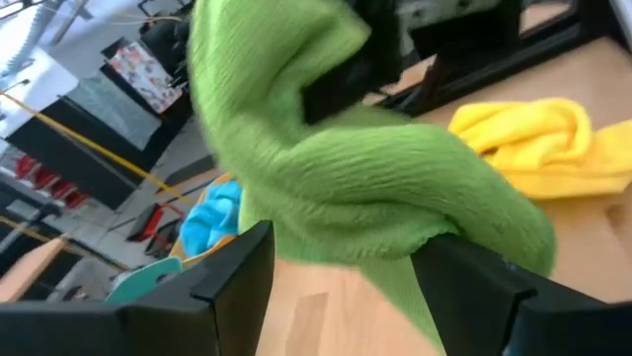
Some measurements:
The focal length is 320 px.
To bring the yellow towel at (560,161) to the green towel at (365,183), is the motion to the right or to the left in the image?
Left
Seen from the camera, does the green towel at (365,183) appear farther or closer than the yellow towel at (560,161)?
Closer
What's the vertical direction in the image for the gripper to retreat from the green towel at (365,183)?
Down
